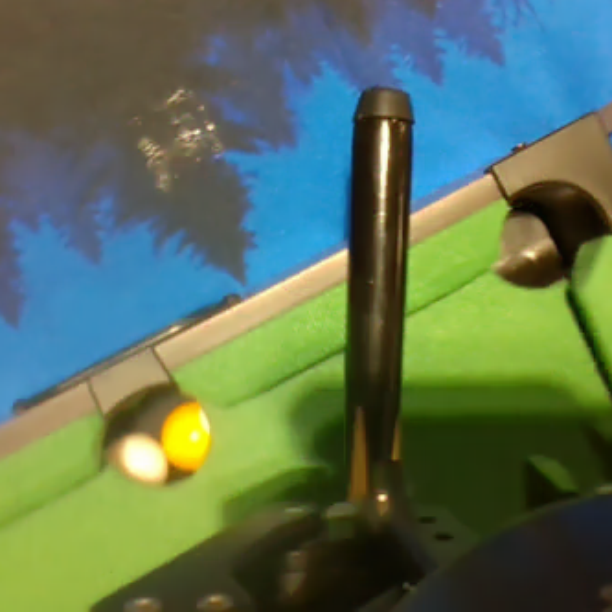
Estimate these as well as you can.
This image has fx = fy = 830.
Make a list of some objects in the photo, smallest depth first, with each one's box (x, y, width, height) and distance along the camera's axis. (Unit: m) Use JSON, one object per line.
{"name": "yellow ball", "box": [160, 401, 51, 71], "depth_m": 0.285}
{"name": "white ball", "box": [110, 434, 59, 51], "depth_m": 0.286}

